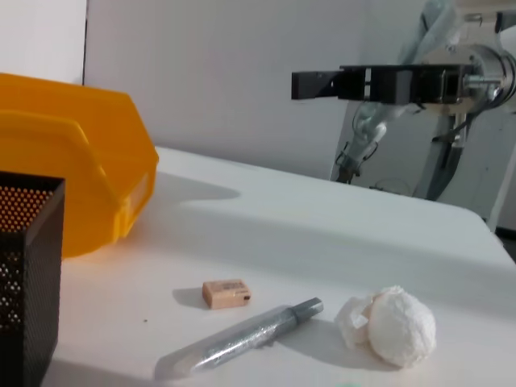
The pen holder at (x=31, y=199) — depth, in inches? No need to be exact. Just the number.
11
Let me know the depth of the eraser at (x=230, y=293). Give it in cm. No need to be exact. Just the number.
37
